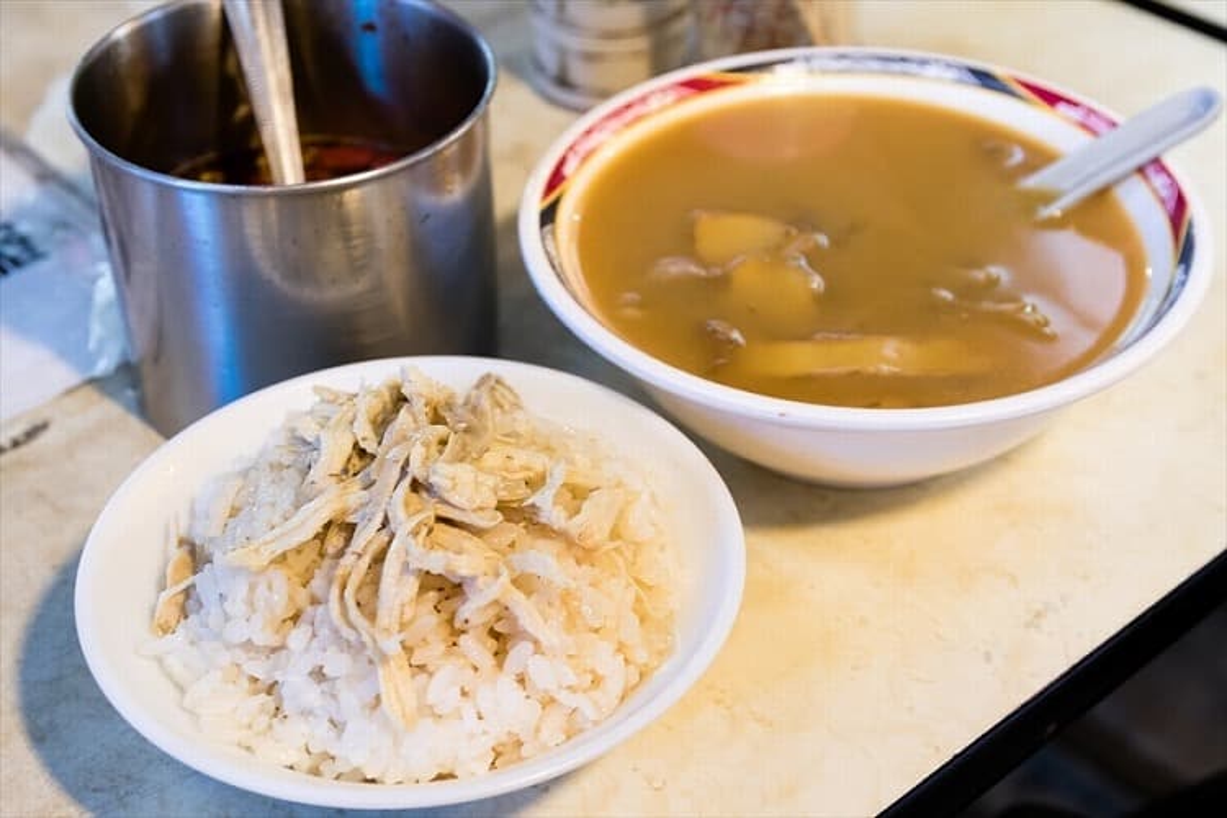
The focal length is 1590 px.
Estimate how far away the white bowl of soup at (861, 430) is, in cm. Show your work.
Opposite edges: (522, 257), (1214, 257)
True size ≈ 18.3 cm
Apparent size = 1214 − 522 = 692 px
Depth = focal length × true size ÷ apparent size = 1590 × 18.3 ÷ 692 = 42.0 cm
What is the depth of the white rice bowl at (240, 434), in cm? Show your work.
Opposite edges: (75, 572), (748, 572)
True size ≈ 13.7 cm
Apparent size = 748 − 75 = 673 px
Depth = focal length × true size ÷ apparent size = 1590 × 13.7 ÷ 673 = 32.4 cm
